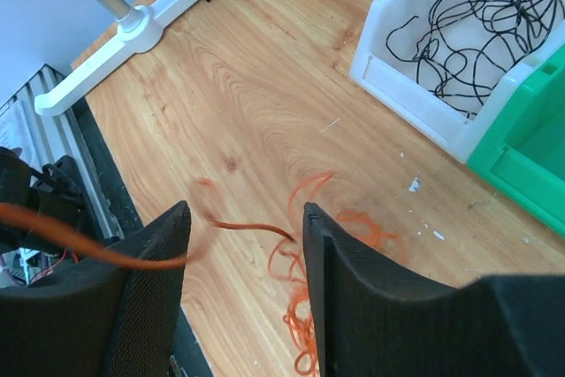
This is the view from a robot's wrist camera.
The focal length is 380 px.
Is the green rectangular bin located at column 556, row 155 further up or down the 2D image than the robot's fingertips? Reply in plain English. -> The green rectangular bin located at column 556, row 155 is further up in the 2D image.
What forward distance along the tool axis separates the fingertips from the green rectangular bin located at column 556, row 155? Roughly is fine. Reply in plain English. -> 93 mm in the pointing direction.
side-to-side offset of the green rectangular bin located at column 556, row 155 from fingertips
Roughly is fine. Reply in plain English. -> 211 mm to the right.
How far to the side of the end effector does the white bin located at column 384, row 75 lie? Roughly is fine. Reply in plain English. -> Best guess: 101 mm to the right.
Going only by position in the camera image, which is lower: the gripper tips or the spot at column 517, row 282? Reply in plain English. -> The spot at column 517, row 282 is lower in the camera image.
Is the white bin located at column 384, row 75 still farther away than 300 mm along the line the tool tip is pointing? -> No
